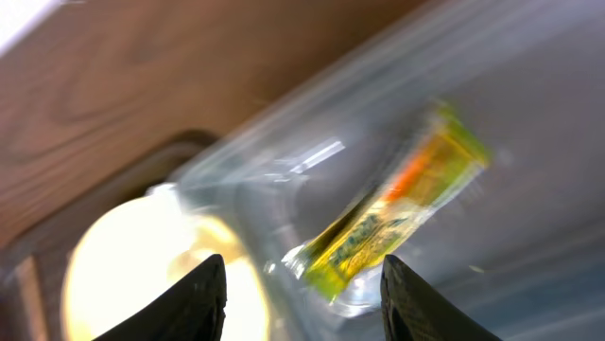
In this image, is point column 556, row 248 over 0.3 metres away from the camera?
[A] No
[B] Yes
[A] No
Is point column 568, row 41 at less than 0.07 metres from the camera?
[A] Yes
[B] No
[B] No
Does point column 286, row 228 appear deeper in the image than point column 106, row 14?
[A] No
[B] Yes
[A] No
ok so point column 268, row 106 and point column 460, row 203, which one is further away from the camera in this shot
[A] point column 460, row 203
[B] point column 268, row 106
[B] point column 268, row 106
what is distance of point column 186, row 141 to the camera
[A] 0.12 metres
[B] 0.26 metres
[B] 0.26 metres
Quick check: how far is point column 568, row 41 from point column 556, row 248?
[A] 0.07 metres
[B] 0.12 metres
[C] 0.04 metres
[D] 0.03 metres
[B] 0.12 metres
